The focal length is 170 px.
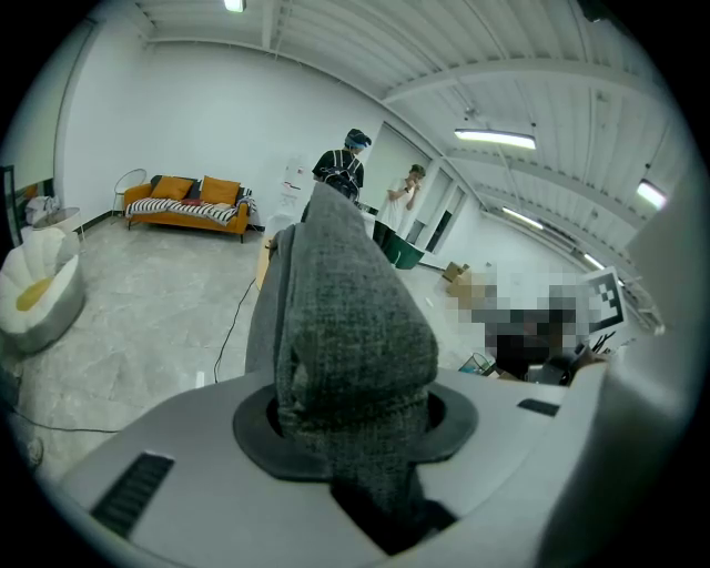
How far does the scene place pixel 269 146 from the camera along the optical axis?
1.692 meters

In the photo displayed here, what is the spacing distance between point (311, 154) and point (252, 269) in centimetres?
178.3

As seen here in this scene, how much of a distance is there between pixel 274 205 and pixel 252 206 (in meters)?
0.419

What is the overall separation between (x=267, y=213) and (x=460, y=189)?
4.640 m

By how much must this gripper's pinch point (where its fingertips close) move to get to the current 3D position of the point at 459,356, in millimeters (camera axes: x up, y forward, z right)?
(-774, 1438, 1161)

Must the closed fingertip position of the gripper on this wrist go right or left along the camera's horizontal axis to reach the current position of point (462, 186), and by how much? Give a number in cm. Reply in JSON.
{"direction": "right", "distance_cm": 280.9}

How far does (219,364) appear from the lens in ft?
2.265

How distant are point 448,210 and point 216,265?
5.043 metres

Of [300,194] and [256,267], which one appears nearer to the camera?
[256,267]

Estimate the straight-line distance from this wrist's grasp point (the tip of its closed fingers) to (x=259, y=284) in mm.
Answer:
835

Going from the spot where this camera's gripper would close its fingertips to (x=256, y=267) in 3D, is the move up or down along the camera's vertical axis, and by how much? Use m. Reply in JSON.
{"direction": "up", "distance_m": 0.188}

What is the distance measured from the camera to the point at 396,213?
2051 millimetres

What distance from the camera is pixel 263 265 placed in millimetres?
912

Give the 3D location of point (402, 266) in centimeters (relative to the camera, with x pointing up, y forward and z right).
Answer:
(29.2, 327.3, 99.3)

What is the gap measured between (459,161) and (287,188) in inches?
141.00

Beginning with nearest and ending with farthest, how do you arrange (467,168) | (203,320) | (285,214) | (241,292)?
(203,320) < (241,292) < (285,214) < (467,168)

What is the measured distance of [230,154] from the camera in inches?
60.04

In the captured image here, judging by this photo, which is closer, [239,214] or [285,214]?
[239,214]

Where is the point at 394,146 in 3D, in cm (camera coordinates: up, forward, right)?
(241.6, 246.9, 74.5)

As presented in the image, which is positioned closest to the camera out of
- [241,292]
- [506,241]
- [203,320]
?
[203,320]

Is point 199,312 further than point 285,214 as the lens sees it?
No

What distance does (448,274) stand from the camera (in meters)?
4.257

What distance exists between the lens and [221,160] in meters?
1.508

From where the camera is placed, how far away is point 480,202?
4.150 m

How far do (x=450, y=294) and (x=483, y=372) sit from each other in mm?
2285

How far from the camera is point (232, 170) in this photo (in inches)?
65.05

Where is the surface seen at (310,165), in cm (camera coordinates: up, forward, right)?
(165.3, 206.5, -61.1)
